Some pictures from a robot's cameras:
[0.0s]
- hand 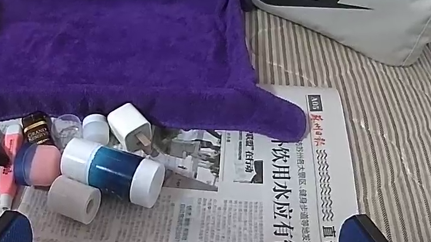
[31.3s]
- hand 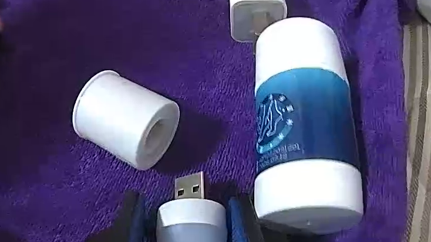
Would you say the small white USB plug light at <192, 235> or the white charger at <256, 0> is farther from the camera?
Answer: The white charger.
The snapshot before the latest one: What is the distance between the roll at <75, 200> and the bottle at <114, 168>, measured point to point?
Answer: Roughly 0.037 m.
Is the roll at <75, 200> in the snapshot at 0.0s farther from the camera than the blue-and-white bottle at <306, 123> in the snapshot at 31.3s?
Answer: Yep.
